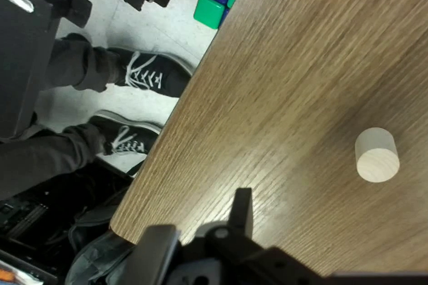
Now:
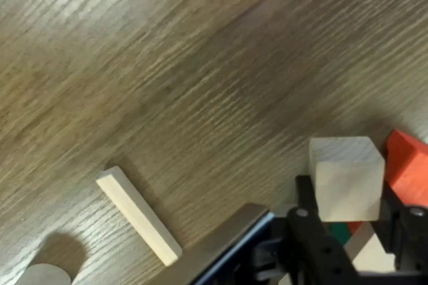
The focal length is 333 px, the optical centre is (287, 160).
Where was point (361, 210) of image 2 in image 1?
out of view
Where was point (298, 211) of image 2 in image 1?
on the gripper
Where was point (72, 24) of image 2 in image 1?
out of view
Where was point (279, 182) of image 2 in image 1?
out of view
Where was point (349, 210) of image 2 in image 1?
out of view
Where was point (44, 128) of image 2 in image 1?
out of view
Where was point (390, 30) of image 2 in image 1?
out of view
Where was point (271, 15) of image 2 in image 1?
out of view
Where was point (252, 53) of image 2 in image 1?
out of view
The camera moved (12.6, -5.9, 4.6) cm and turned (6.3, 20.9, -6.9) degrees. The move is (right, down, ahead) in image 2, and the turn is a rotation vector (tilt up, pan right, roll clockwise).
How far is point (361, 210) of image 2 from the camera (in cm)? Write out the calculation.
Same point in image 1: out of view, so can't triangulate
Estimated depth ≈ 14.9 cm
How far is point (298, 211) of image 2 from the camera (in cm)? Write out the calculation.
Same point in image 1: it moves with the camera, so can't triangulate
Estimated depth ≈ 12.8 cm
